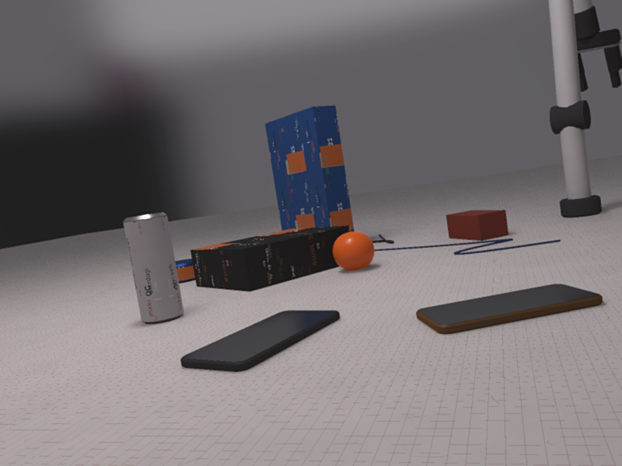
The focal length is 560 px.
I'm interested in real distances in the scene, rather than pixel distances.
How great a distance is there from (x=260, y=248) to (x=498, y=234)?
0.430 m

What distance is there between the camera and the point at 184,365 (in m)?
0.478

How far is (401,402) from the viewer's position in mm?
338

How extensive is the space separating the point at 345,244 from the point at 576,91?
59.1 centimetres

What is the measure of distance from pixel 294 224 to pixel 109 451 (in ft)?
2.867

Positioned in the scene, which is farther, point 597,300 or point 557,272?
point 557,272

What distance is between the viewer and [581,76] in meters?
1.313

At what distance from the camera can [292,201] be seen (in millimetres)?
1179

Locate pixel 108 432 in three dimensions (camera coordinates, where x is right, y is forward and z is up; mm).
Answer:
(-131, 362, -130)

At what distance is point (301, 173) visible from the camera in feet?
3.727

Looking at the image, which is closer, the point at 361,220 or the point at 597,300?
the point at 597,300

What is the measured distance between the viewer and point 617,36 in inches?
47.25

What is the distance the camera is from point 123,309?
83.1cm

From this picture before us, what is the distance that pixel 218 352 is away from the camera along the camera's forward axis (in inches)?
18.95

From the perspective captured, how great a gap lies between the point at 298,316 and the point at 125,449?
26.2 centimetres

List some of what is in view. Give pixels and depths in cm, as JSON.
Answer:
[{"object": "phone", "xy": [259, 341], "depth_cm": 49.9}, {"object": "box", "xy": [309, 169], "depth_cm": 111.0}]

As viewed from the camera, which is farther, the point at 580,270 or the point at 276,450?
the point at 580,270

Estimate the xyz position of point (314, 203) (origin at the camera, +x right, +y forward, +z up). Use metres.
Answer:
(0.007, 1.117, 0.058)
